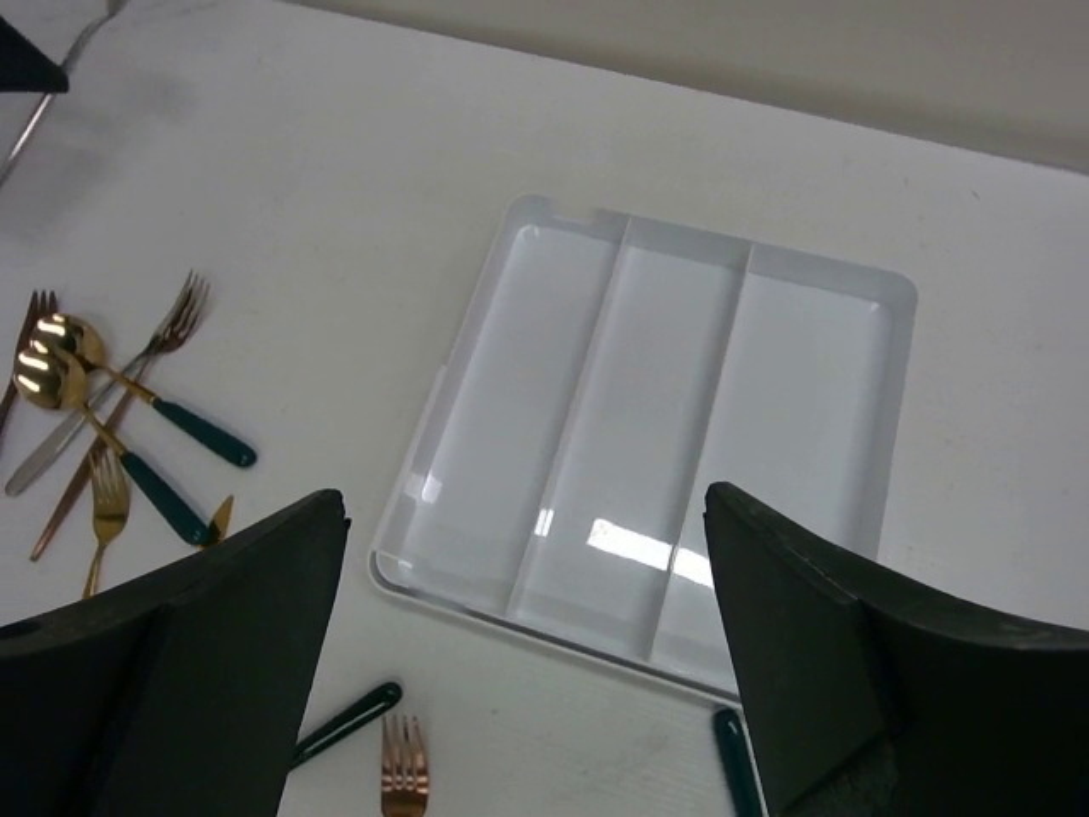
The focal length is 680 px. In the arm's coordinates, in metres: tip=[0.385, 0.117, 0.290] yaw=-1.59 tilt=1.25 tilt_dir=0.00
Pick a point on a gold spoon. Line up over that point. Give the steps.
Gold spoon: pixel (51, 378)
Where the gripper would land: (571, 609)
Gap right in the image ~ -0.336 m
Gap up in the image ~ 0.149 m
Image right, in the arm's axes = (cos(yaw), sin(yaw)) = (cos(-1.59), sin(-1.59)) = (-0.019, -1.000)
Image up, in the arm's axes = (-sin(yaw), cos(yaw)) = (1.000, -0.019)
Move = gap right * image right + gap up * image up = -0.336 * (-0.019, -1.000) + 0.149 * (1.000, -0.019) = (0.155, 0.333) m
Target = tip + move = (0.385, 0.117) + (0.155, 0.333) = (0.540, 0.450) m
Distance to move = sqrt(0.155**2 + 0.333**2) = 0.367 m
Lined up before the move (within 0.02 m)? 0.367 >= 0.02, so no
